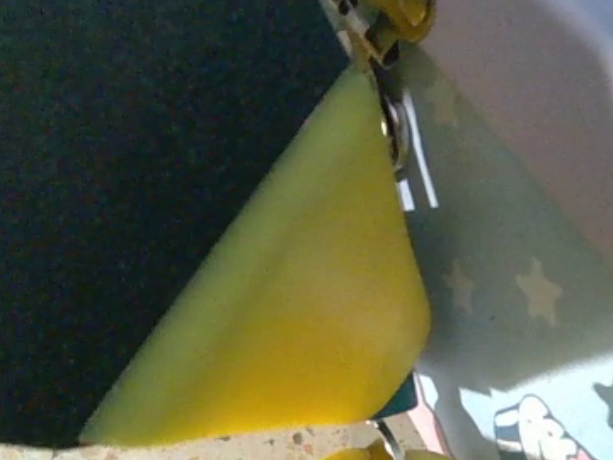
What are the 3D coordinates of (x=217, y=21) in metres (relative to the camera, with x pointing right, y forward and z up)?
(-0.006, 0.049, 0.015)

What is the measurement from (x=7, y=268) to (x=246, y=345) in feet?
0.062

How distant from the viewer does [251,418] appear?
0.202ft

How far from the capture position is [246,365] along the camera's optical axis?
0.057 metres

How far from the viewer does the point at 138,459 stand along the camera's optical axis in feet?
0.523

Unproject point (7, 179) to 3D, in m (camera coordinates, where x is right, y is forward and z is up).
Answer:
(-0.019, 0.045, 0.003)

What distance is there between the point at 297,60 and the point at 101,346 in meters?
0.026

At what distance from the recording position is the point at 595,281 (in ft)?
0.207

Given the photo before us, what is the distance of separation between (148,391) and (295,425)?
0.022 metres

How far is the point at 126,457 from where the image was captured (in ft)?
0.526

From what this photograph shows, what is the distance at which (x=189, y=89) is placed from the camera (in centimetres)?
4.9

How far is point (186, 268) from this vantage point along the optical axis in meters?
0.052

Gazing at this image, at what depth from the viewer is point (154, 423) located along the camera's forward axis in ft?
0.171

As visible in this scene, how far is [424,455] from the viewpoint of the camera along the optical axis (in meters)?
0.086

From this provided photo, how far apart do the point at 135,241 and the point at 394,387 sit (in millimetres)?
42

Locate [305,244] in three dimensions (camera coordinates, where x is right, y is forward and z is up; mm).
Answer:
(0, 56, -1)

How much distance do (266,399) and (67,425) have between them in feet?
0.059
